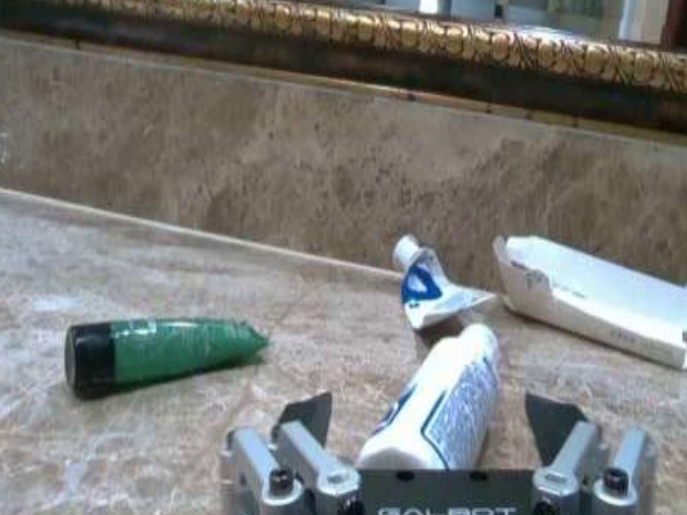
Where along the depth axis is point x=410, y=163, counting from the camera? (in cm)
around 45.8 cm
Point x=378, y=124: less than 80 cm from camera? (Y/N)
Y
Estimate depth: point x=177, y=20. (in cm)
around 49.8 cm
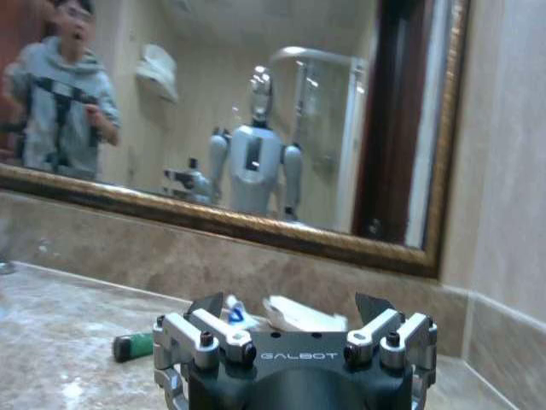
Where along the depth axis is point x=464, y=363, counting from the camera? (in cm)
around 63.2 cm
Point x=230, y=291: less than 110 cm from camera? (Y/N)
Y
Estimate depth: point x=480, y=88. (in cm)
around 67.0 cm
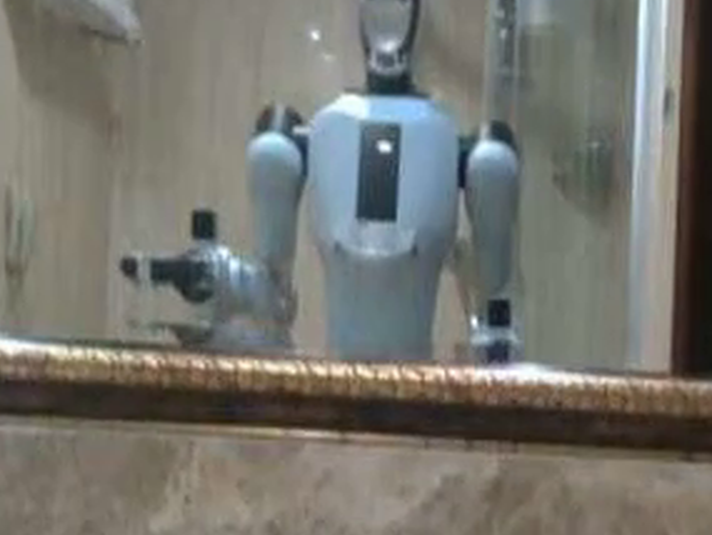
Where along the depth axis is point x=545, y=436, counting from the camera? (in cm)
around 68.5 cm
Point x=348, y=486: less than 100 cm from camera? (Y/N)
Y
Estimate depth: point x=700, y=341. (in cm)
around 175.7 cm
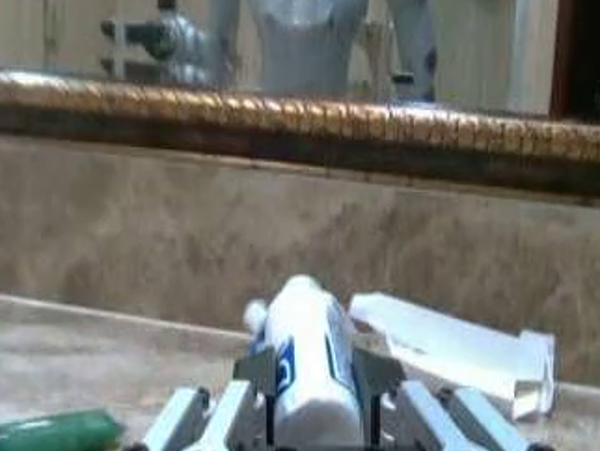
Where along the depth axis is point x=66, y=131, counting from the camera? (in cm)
around 60.5 cm
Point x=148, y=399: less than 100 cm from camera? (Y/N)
Y
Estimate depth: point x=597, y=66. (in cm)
around 159.9 cm
